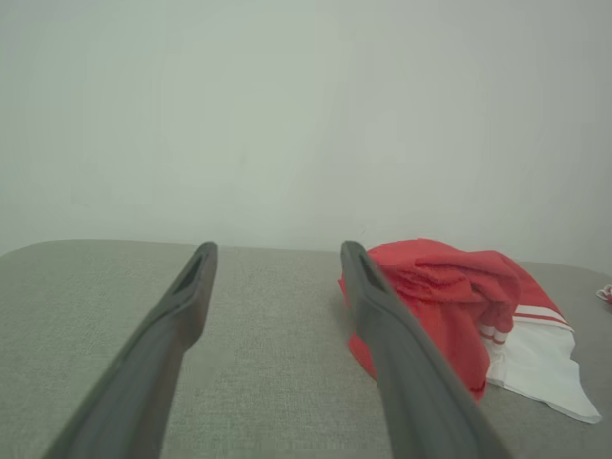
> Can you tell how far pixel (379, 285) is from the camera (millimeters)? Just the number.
89
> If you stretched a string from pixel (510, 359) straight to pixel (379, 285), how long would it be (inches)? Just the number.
12.0
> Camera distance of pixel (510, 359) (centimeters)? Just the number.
30.9
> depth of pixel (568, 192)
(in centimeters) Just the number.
74.5
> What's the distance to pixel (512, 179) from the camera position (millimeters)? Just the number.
712
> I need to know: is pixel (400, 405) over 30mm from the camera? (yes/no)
yes
